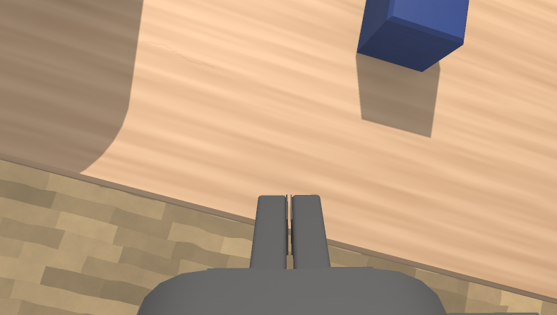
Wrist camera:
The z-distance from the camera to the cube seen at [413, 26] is 0.150 m.
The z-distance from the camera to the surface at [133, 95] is 0.158 m.
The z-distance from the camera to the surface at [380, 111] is 0.178 m.
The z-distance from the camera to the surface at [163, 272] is 0.849 m.
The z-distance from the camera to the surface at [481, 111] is 0.188 m.
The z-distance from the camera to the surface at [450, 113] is 0.184 m.
